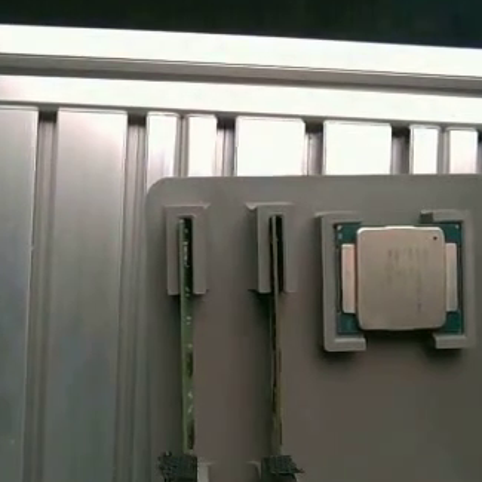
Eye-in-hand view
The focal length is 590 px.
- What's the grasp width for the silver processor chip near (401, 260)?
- approximately 3.7 centimeters
